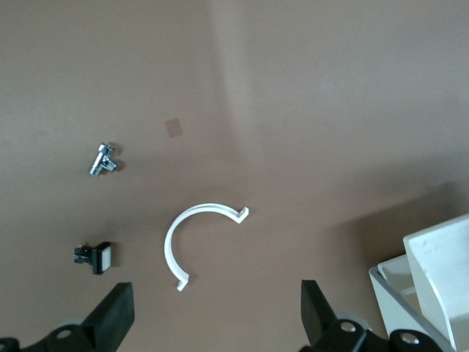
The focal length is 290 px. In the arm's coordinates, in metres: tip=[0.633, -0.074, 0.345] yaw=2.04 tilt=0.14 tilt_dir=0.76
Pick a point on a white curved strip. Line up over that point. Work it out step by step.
White curved strip: pixel (222, 209)
Where the gripper would land: (222, 171)
Offset right in the image ≈ -0.003 m
Offset up in the image ≈ -0.065 m
Image right, in the arm's axes = (cos(yaw), sin(yaw)) = (cos(2.04), sin(2.04)) = (-0.452, 0.892)
Image up, in the arm's axes = (-sin(yaw), cos(yaw)) = (-0.892, -0.452)
Move = offset right * image right + offset up * image up = -0.003 * (-0.452, 0.892) + (-0.065) * (-0.892, -0.452) = (0.059, 0.027) m
Goal = tip + move = (0.633, -0.074) + (0.059, 0.027) = (0.692, -0.047) m
Distance to move = sqrt(0.059^2 + 0.027^2) = 0.065 m
Lined up already (within 0.02 m)? 0.065 >= 0.02, so no
